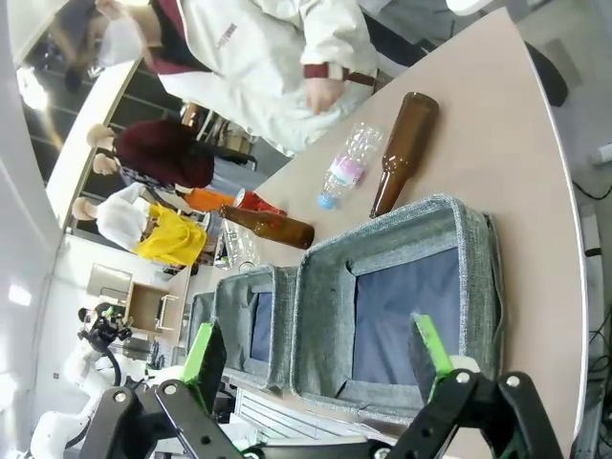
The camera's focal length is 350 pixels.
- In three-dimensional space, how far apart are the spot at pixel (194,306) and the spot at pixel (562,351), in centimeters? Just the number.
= 104
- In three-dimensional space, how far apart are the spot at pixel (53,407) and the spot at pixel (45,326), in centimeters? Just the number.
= 128
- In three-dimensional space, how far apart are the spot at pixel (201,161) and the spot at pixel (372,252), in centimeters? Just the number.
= 194
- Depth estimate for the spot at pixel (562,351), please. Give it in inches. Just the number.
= 10
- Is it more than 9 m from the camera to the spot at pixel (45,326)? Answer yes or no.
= no
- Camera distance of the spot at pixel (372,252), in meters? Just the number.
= 0.50
